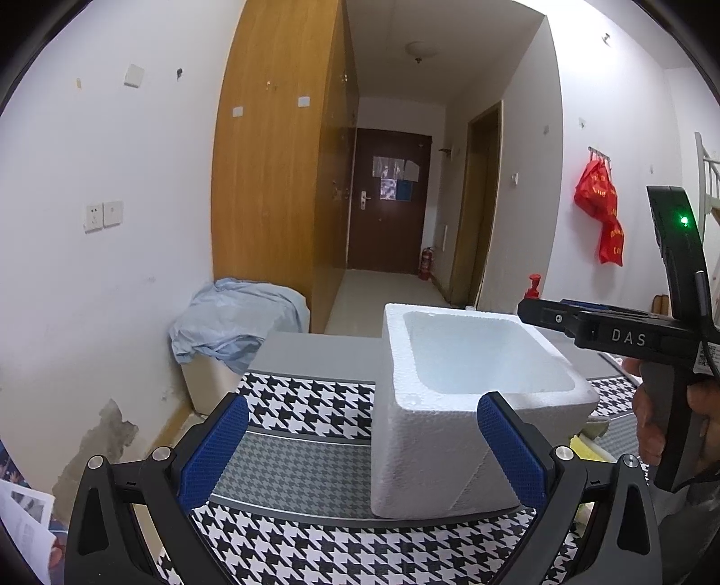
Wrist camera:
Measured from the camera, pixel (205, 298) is 126 centimetres away.
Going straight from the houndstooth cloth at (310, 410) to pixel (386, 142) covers 384 centimetres.
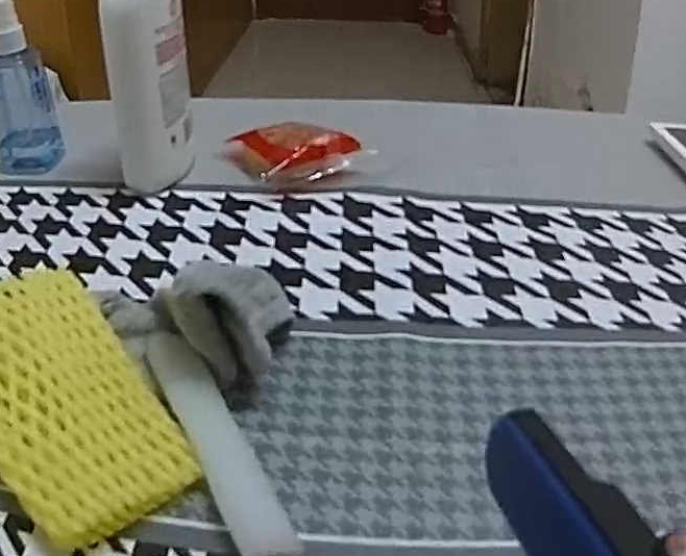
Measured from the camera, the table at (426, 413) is 25 centimetres away.
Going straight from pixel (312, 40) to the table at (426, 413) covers 335 centimetres.
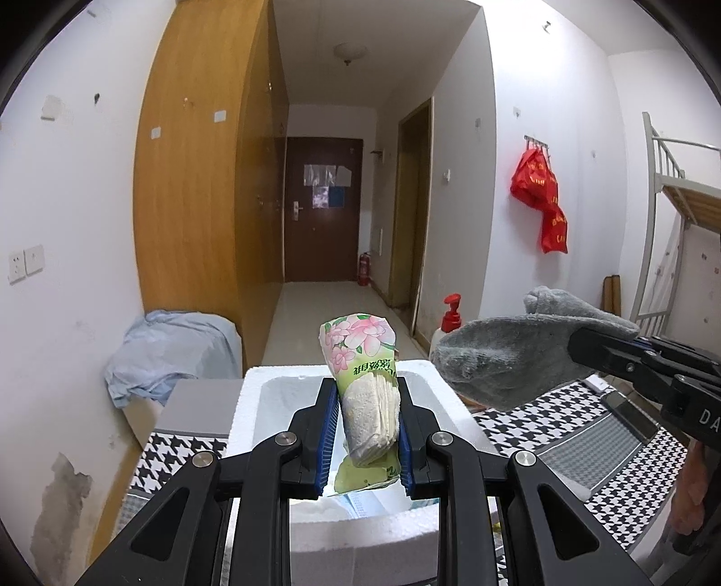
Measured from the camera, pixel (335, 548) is 10 centimetres away.
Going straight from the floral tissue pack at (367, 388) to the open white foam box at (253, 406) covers 13 centimetres.
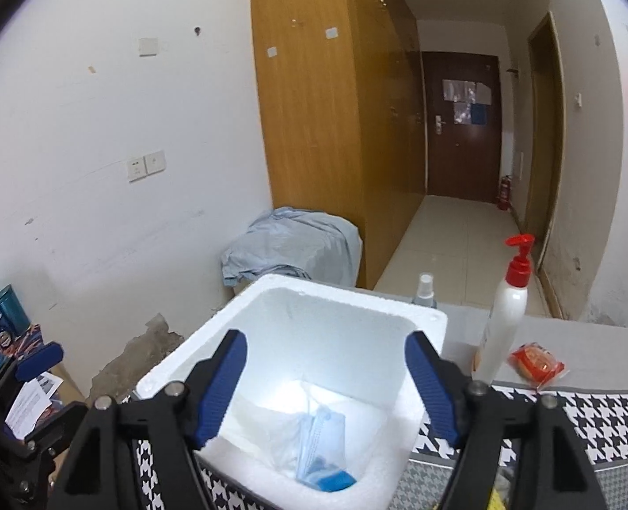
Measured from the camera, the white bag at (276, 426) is 24 centimetres away.
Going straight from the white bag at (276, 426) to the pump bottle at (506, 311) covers 27 centimetres.
